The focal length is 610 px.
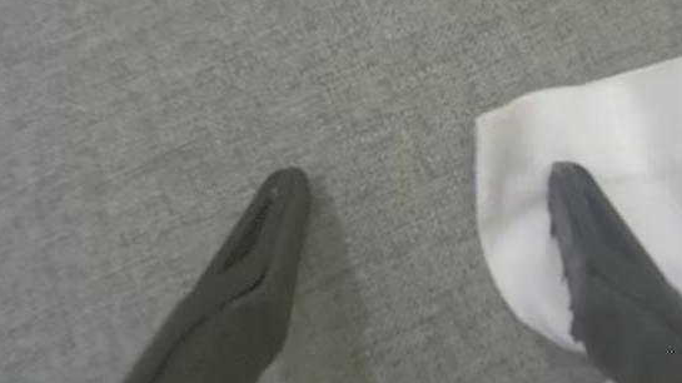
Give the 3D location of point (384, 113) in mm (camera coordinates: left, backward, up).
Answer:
(-7, -102, 13)

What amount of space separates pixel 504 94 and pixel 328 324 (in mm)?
47

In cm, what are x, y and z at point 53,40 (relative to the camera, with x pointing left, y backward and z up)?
(5.1, -11.3, 2.7)

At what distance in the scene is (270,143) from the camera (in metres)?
0.104

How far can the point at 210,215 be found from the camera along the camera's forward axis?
0.343 feet

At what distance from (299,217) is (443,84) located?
0.107 ft

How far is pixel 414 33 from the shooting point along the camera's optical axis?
0.338 ft

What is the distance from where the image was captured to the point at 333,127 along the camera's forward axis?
0.103 m

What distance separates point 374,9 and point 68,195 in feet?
0.198

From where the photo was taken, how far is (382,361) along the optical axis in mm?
99

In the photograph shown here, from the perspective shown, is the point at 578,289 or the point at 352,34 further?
the point at 352,34

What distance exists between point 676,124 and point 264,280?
0.069 meters

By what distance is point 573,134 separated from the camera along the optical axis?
0.096 metres

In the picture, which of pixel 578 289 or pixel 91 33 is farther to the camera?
pixel 91 33

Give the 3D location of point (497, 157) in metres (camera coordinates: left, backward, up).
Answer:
(-0.025, -0.098, 0.006)

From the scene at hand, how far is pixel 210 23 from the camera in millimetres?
109

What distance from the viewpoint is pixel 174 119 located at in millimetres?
107

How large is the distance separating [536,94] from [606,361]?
0.044m

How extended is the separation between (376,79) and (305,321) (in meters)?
0.041

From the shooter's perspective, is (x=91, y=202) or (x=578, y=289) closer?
(x=578, y=289)

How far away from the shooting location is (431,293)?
98 millimetres
